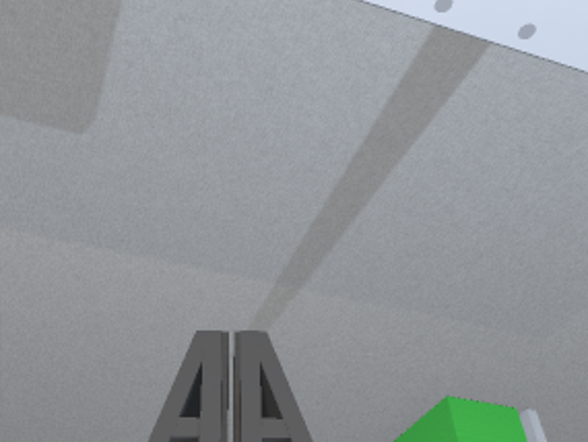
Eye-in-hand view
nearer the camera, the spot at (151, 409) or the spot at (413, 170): spot at (413, 170)
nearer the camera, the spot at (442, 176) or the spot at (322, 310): spot at (442, 176)
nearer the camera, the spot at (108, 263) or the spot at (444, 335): spot at (108, 263)
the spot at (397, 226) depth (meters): 1.7
